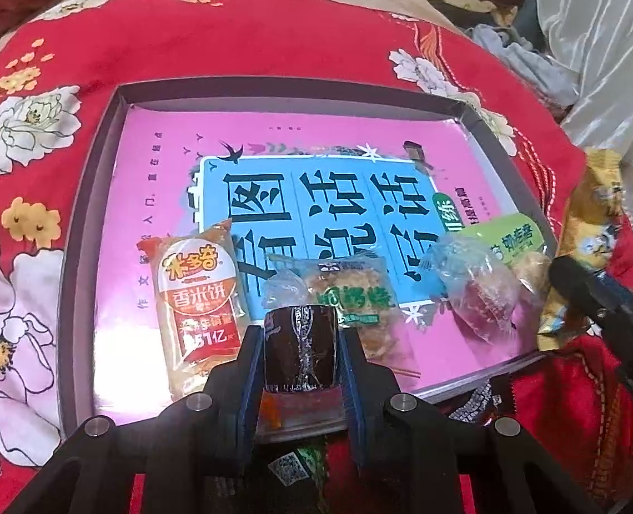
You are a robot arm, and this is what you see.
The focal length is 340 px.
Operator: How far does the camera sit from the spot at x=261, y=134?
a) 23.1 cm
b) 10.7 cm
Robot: a
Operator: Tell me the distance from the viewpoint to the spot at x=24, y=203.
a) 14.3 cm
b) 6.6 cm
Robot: a
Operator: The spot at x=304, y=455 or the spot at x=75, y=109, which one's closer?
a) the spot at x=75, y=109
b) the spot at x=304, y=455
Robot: b
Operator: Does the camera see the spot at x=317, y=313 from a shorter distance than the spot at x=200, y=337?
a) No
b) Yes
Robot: b
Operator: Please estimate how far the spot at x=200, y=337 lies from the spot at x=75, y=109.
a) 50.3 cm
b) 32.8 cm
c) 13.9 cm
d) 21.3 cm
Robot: d
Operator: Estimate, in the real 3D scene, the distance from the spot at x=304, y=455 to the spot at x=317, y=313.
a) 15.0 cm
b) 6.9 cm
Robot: b
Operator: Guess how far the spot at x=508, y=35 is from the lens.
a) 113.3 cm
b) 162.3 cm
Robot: a
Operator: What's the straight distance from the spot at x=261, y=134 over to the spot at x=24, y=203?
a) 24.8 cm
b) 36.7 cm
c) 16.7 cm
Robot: c
